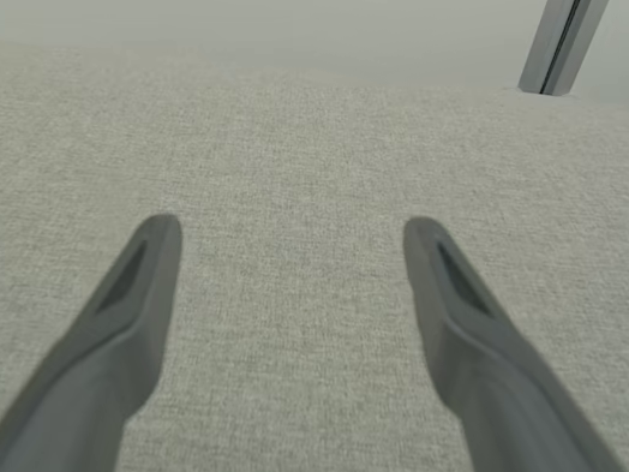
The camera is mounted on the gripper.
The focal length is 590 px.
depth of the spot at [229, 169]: 27 centimetres
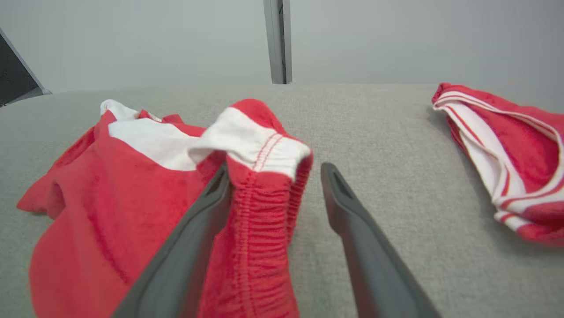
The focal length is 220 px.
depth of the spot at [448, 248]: 13 centimetres
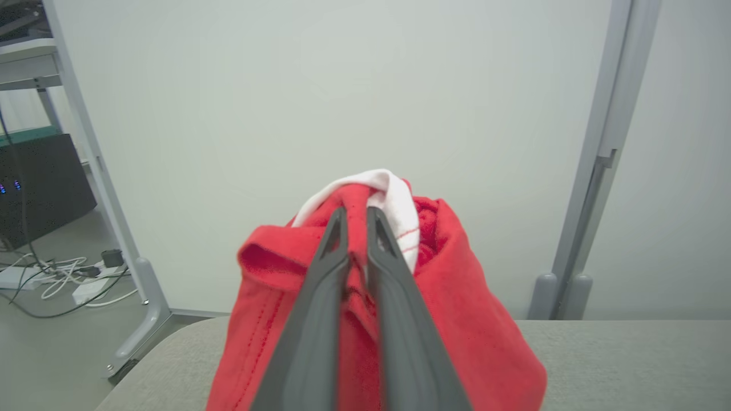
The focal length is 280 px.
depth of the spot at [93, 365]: 70 centimetres
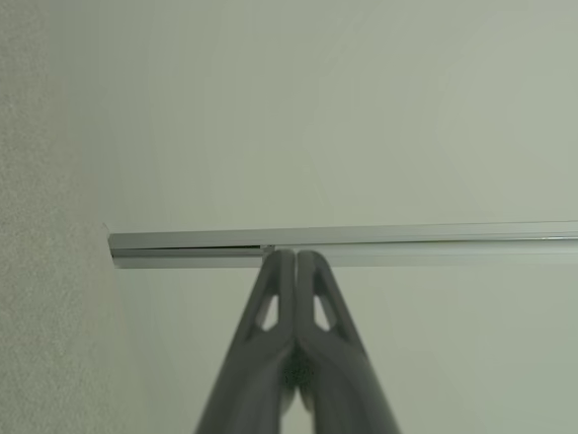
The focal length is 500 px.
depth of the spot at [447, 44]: 63 centimetres
